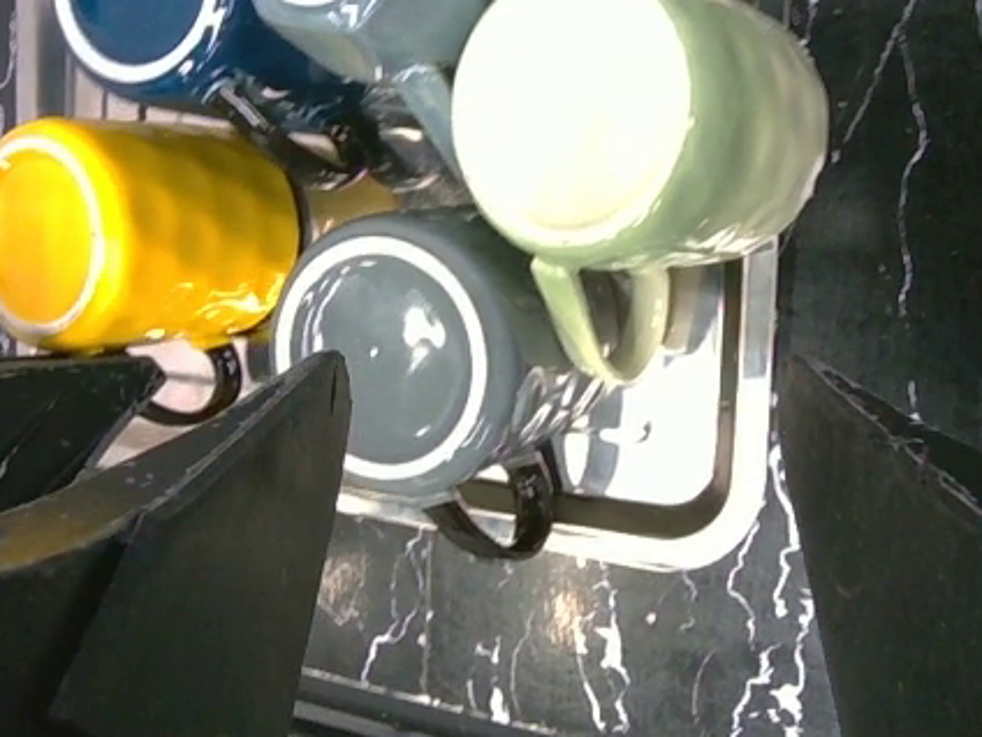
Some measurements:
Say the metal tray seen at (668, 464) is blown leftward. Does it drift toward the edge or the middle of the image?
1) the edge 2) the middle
2
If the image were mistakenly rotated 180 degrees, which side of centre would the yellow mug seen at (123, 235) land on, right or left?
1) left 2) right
2
